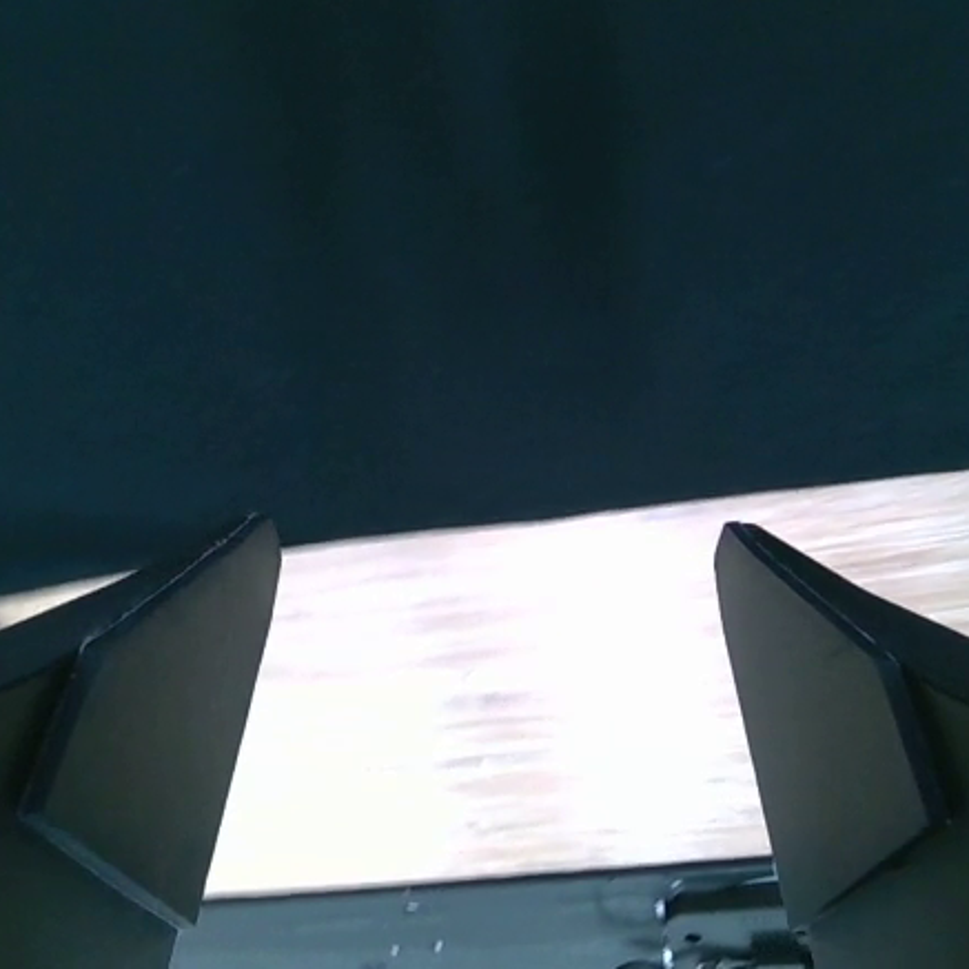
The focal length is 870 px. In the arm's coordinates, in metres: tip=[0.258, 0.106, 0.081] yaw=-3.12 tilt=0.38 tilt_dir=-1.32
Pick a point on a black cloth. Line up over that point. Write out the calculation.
Black cloth: pixel (338, 220)
Spot straight below the gripper: (521, 368)
Gap right in the image: about -0.042 m
Gap up in the image: about 0.036 m
Image right, in the arm's axes = (cos(yaw), sin(yaw)) = (cos(-3.12), sin(-3.12)) = (-1.000, -0.022)
Image up, in the arm's axes = (-sin(yaw), cos(yaw)) = (0.022, -1.000)
Move = gap right * image right + gap up * image up = -0.042 * (-1.000, -0.022) + 0.036 * (0.022, -1.000) = (0.043, -0.035) m
New position = tip + move = (0.258, 0.106) + (0.043, -0.035) = (0.301, 0.071) m
Distance to move = sqrt(0.043^2 + (-0.035)^2) = 0.055 m
Lined up already (within 0.02 m)? 0.055 >= 0.02, so no
